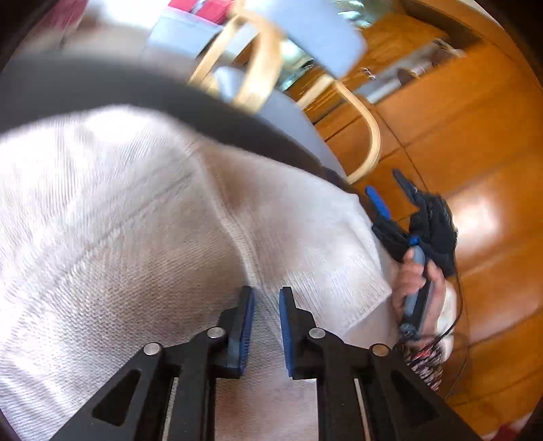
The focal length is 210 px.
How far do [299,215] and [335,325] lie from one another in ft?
0.297

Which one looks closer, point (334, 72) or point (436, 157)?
point (334, 72)

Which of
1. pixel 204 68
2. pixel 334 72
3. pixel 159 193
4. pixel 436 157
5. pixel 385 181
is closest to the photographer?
pixel 159 193

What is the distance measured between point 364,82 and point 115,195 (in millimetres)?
2234

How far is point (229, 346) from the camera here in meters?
0.069

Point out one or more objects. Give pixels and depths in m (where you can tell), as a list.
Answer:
- beige knit sweater (135, 221): 0.096 m
- grey padded chair (322, 31)
- glossy wooden floor (474, 169)
- dark tabletop (102, 84)

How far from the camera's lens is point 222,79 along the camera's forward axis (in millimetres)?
458

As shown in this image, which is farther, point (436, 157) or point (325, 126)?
point (325, 126)

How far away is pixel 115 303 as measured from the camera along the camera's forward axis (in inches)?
2.92

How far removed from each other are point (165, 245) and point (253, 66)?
290 mm

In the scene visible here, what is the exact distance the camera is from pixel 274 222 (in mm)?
150

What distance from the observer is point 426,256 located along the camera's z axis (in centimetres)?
24.4

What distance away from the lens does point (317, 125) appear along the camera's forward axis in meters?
1.550

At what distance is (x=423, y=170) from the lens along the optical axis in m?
0.878

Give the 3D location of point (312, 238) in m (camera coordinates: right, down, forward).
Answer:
(0.038, 0.002, 0.164)

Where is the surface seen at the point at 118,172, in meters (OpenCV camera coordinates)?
(-0.086, -0.038, 0.097)

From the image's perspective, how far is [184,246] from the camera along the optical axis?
10.9 centimetres

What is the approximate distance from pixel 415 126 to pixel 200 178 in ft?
4.513
